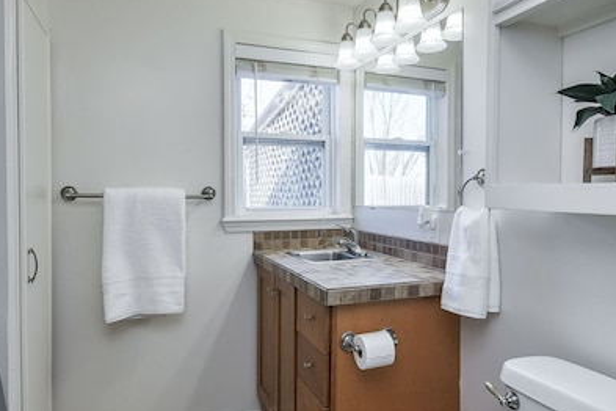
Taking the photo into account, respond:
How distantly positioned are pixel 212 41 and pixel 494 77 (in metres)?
1.52

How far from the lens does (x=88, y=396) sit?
2.10m

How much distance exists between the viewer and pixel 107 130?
82.5 inches

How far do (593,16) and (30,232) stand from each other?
1.88 m

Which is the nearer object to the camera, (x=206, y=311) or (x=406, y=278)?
(x=406, y=278)

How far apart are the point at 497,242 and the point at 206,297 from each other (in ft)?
4.72

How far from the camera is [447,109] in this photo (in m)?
1.78

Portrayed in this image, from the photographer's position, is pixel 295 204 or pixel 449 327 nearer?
pixel 449 327

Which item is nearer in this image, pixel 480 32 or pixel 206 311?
pixel 480 32

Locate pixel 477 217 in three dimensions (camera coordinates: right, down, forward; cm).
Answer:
(57, 4, 148)

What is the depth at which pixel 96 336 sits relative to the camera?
2.11 m

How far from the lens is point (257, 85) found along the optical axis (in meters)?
2.37

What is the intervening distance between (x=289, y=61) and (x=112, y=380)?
181 cm

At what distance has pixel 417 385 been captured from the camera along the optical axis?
5.25 ft

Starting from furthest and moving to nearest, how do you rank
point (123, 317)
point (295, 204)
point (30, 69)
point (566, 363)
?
point (295, 204) > point (123, 317) > point (30, 69) > point (566, 363)

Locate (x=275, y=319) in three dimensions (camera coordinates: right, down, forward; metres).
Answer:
(-0.15, 0.53, 2.08)

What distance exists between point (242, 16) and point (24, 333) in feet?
5.69

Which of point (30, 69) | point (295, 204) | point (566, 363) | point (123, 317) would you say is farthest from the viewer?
point (295, 204)

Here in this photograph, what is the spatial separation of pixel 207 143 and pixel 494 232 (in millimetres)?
1436

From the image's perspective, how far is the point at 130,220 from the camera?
2.06m

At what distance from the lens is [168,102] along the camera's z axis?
220cm

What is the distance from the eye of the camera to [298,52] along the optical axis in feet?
7.86

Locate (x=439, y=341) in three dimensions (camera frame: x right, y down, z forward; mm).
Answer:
(485, 497, 1631)
